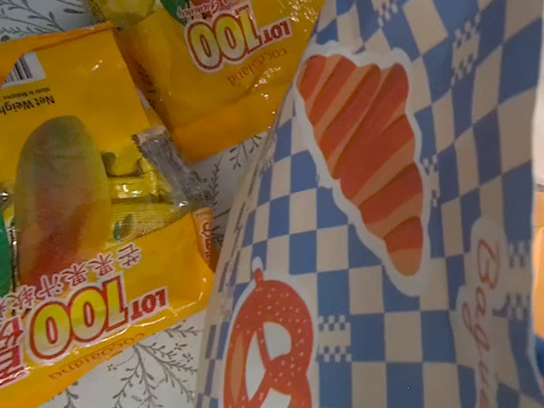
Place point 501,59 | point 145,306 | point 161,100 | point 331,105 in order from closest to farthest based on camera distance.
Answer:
1. point 501,59
2. point 331,105
3. point 145,306
4. point 161,100

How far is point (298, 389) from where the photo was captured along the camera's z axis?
139 millimetres

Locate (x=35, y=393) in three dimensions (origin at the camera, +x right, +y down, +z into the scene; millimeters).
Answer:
(-109, 88, 312)

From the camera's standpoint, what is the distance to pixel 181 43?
13.96 inches

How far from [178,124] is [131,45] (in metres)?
0.049

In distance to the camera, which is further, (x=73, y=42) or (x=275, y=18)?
(x=275, y=18)

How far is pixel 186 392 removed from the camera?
1.128 feet

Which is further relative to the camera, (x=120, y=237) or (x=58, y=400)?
(x=58, y=400)

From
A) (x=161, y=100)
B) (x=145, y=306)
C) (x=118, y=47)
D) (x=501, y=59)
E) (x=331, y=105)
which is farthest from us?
(x=161, y=100)

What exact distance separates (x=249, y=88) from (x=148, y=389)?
0.184m

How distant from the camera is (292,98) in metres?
0.152

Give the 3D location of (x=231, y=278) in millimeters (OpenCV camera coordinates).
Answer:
(-10, 21, 173)

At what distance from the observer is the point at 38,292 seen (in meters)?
0.304

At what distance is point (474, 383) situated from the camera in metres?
0.088

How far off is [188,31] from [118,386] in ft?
0.668

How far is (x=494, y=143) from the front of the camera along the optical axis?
0.081 meters

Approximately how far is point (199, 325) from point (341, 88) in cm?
24.7

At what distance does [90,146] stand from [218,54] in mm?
94

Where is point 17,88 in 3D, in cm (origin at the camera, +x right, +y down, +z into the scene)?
(-12.5, -5.7, 33.3)

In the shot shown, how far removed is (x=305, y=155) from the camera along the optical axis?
0.144 metres

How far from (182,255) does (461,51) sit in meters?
0.229

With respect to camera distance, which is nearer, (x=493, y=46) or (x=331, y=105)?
(x=493, y=46)

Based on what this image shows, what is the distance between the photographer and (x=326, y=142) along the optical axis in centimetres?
13.8
